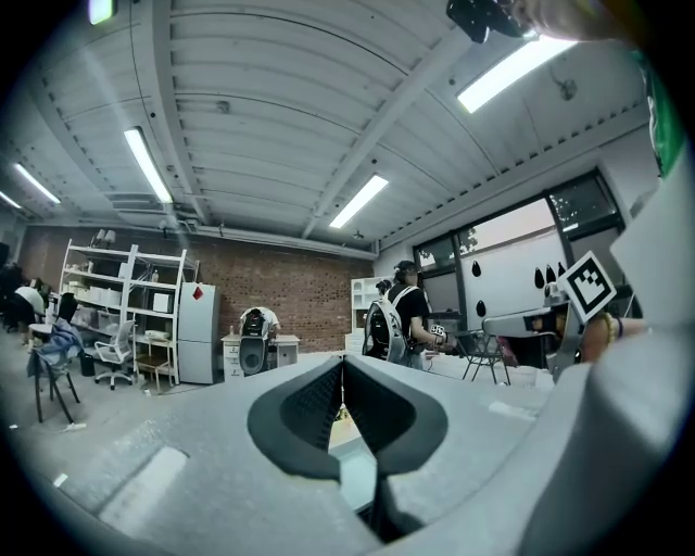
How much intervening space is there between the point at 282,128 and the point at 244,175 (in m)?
0.896

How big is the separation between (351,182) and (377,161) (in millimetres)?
492

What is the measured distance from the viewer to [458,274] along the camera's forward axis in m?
2.605

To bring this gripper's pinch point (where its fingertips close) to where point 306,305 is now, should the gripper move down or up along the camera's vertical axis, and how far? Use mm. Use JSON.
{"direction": "down", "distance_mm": 573}

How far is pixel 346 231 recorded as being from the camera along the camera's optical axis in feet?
11.601

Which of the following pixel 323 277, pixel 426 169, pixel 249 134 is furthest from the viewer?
pixel 323 277

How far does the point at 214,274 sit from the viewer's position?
257.1cm

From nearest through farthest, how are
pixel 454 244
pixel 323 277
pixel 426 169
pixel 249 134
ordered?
pixel 249 134 < pixel 426 169 < pixel 454 244 < pixel 323 277

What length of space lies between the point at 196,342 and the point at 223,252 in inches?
66.24

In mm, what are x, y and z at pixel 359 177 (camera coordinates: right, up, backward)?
(224, 1311, -2000)

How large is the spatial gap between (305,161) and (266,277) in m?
2.197

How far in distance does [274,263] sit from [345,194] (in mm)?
1908

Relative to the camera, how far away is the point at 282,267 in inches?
126.91

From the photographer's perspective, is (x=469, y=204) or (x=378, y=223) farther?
(x=378, y=223)

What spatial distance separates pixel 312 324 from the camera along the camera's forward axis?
129.93 inches

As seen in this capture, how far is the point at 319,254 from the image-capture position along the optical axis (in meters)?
3.689

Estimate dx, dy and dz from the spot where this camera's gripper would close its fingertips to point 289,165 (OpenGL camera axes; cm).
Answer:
(-67.0, 141.0, -164.3)

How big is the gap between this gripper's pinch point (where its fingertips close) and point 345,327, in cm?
369.7

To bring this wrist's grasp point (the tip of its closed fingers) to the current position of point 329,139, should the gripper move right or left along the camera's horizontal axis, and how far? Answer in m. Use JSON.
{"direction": "left", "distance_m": 0.151}

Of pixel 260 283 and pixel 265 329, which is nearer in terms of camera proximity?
pixel 265 329

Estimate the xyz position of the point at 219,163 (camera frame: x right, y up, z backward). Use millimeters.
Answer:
(-1530, 1395, -1516)

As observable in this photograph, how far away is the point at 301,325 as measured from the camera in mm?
3187

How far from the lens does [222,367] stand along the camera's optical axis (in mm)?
2223

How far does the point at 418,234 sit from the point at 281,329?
3.266m

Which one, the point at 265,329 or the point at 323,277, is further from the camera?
the point at 323,277

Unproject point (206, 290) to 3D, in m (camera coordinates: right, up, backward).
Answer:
(-2.006, -0.222, -2.011)

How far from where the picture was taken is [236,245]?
2.842 metres
